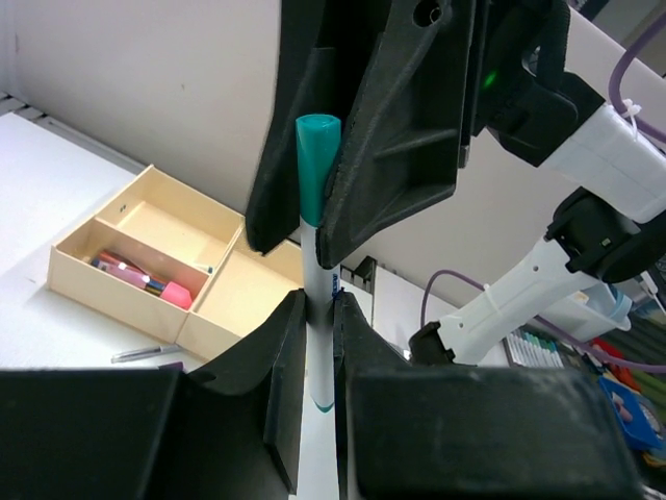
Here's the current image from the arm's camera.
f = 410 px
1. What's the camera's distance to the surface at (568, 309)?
946 mm.
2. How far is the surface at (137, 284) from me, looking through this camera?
512 mm.
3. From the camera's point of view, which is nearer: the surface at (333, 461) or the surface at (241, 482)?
The surface at (241, 482).
